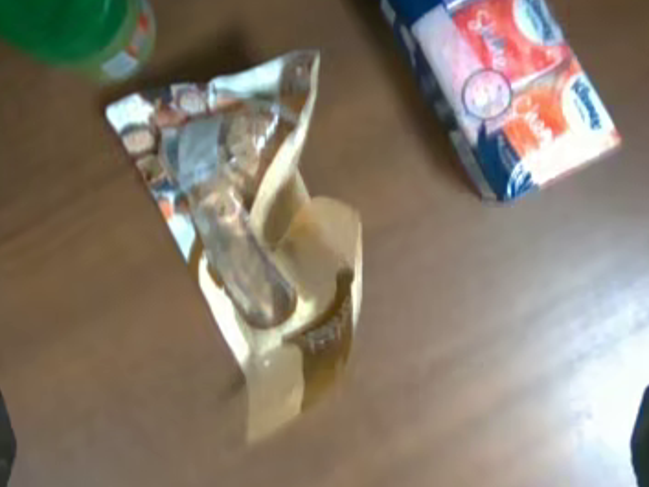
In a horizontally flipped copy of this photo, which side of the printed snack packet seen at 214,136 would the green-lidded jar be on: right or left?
right
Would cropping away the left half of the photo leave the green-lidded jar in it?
no
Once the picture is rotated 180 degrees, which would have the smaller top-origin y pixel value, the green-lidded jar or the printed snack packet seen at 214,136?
the printed snack packet
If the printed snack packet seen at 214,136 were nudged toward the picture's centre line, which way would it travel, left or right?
right
